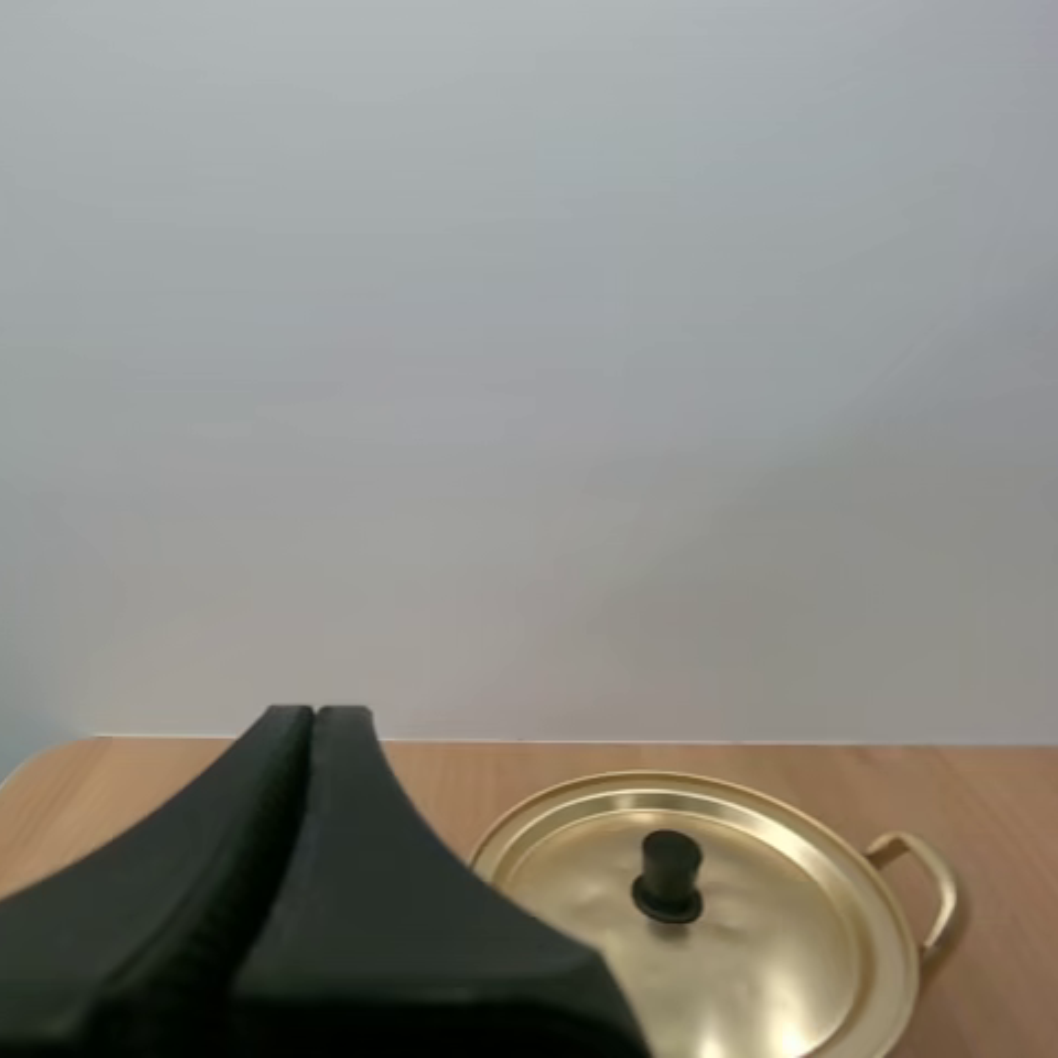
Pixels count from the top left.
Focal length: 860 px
[request] How wide must the gripper open to fit around the black knob, in m? Leave out the unit.
[reply] 0.024
[request] If I'm looking through this camera, how far away is the black knob, in m? Leave out the unit.
[reply] 0.316
[request] What would the black knob measure tip to tip, in m? Leave out the unit.
[reply] 0.034
